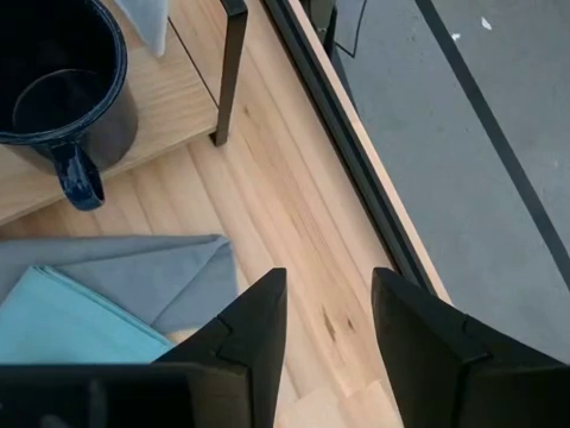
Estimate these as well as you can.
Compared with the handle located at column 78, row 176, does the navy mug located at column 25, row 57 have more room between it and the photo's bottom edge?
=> yes
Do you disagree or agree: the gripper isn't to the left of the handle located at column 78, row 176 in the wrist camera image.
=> agree
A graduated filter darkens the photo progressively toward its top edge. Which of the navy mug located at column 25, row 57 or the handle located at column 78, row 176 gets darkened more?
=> the navy mug
